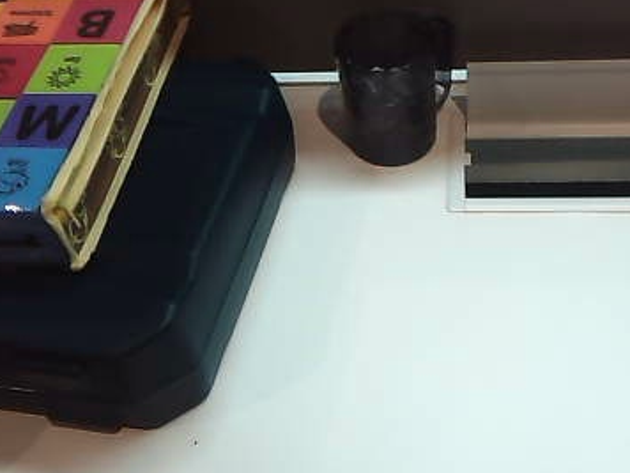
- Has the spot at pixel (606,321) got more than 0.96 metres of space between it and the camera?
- no
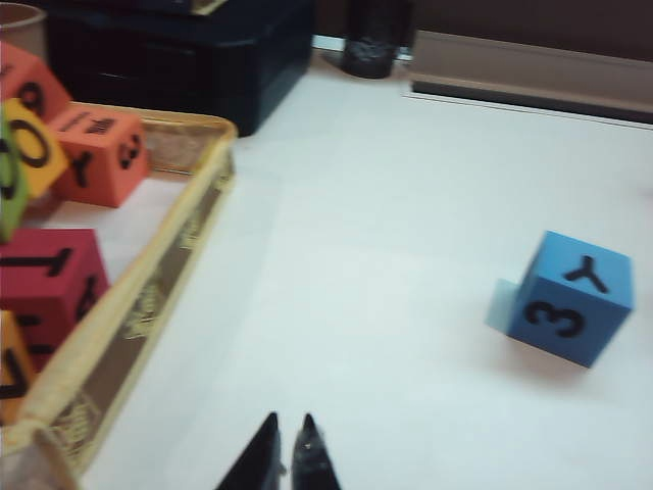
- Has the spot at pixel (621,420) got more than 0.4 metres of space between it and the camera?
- no
